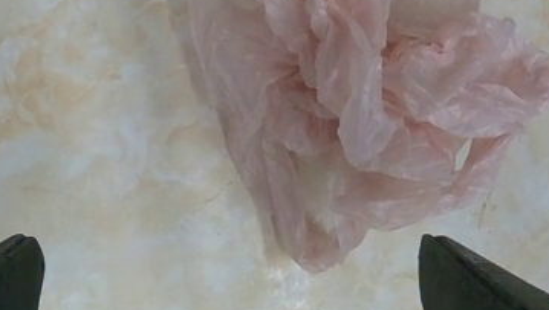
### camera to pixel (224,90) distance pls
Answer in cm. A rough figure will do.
35

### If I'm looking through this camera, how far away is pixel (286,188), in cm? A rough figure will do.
37

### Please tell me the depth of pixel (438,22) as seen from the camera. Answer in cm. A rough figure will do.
31

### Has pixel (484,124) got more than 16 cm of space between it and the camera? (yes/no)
yes

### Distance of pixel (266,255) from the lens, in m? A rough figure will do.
0.38

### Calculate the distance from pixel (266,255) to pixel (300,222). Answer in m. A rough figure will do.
0.03

